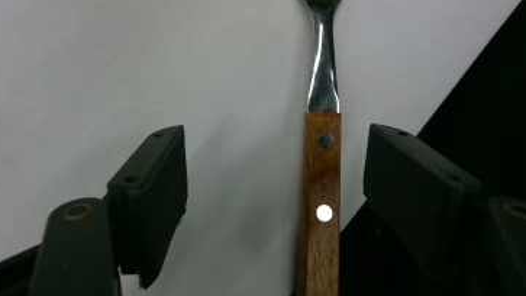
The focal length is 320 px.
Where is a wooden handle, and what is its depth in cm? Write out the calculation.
Position in the image: (319, 231)
Edge pixels: (302, 205), (339, 206)
Apparent size = √((339 - 302)² + (206 - 205)²) = 37 px
Real size ≈ 1.4 cm
Distance = focal length · real size / apparent size = 320 · 1.4 / 37 = 12.1 cm
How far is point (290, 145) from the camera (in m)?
0.127
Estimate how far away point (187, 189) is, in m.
0.120
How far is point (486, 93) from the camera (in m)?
0.156
